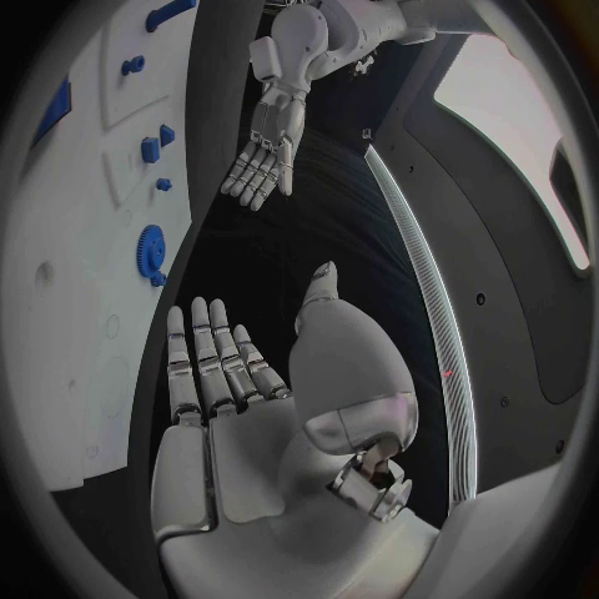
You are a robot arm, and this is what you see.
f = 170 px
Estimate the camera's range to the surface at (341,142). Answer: 81.8 in
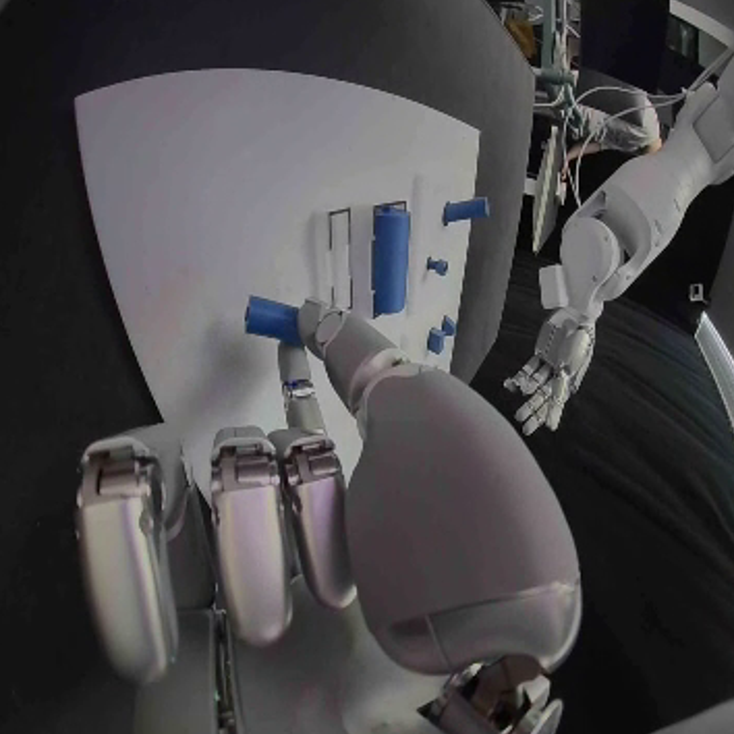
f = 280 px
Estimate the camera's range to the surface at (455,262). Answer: 13.4 in
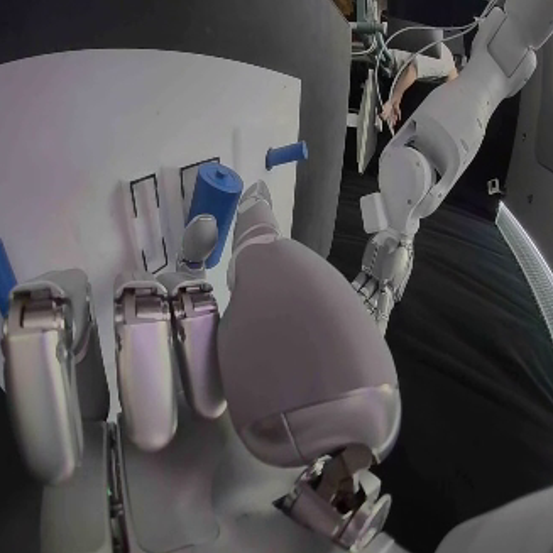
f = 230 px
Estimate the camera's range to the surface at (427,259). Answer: 57.8 in
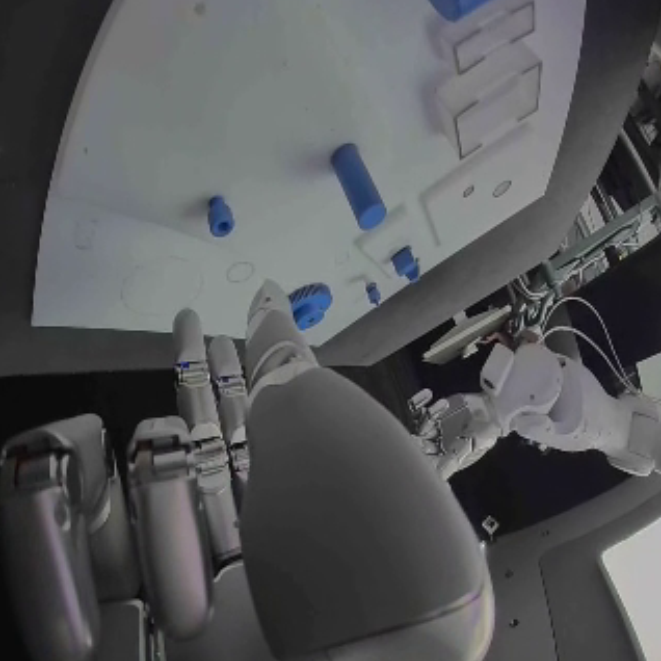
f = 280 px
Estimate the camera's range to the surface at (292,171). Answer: 6.3 in
